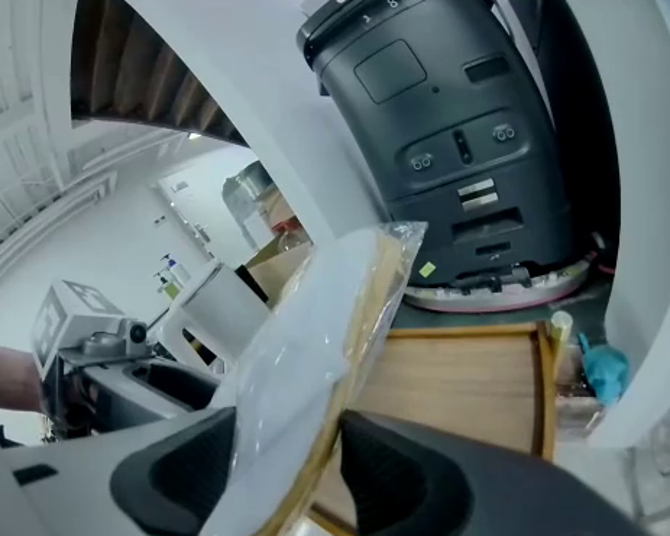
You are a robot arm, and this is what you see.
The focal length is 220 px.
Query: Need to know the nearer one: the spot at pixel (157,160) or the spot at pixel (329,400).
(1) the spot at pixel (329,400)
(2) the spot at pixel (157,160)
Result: (1) the spot at pixel (329,400)
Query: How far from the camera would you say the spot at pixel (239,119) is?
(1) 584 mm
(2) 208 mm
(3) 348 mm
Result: (1) 584 mm
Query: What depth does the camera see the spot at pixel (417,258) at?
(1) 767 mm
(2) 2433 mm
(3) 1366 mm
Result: (1) 767 mm
